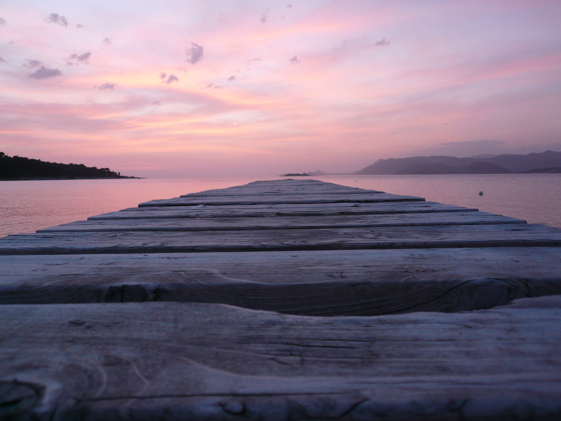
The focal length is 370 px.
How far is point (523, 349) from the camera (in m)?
0.278
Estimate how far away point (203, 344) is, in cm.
28.8
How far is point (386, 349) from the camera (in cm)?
28.1
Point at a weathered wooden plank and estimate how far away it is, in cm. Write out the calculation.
Pixel: (286, 222)
Edges: (44, 229), (525, 222)
Span in the image = sqrt((525 - 44)^2 + (229 - 222)^2) = 481 px
Real span: about 89.0 cm
Distance = focal length * real span / span in the image = 370 * 89.0 / 481 = 68.5 cm
